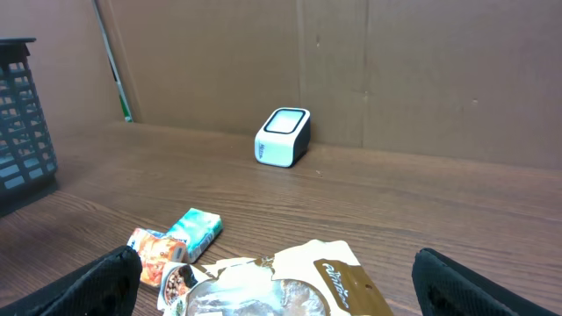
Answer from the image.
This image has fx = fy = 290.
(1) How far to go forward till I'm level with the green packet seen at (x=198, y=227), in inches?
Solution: 9.1 in
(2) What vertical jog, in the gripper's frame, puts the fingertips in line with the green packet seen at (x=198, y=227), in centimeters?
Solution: 17.1 cm down
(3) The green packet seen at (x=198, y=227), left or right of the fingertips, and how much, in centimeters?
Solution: 10.8 cm to the left
